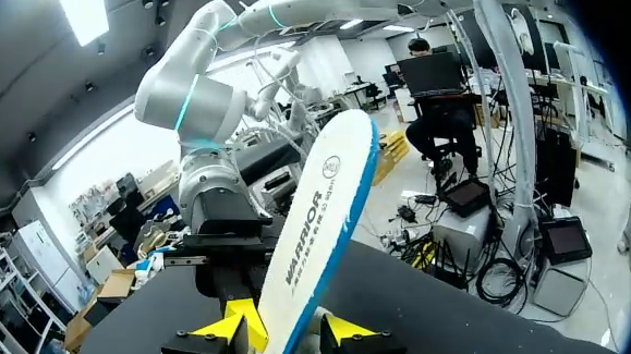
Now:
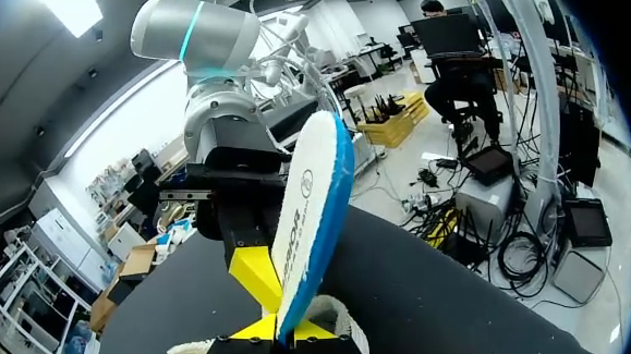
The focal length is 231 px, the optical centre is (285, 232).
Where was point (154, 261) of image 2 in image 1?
[133, 286]
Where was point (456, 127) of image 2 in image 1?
[435, 164]
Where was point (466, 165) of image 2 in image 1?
[445, 199]
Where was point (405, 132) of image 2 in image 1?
[386, 170]
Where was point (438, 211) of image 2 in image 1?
[416, 245]
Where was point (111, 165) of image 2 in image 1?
[96, 184]
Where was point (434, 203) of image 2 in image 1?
[412, 237]
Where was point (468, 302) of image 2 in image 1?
[445, 310]
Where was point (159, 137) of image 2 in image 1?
[145, 163]
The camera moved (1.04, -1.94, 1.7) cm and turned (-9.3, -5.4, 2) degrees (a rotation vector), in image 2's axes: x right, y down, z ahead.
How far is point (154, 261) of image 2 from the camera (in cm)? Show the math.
Same point in image 1: (133, 286)
Lens distortion: too large to triangulate
Depth by eye ≈ 123.2 cm
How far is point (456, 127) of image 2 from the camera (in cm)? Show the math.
Same point in image 1: (435, 164)
Lens distortion: too large to triangulate
Depth by eye ≈ 126.7 cm
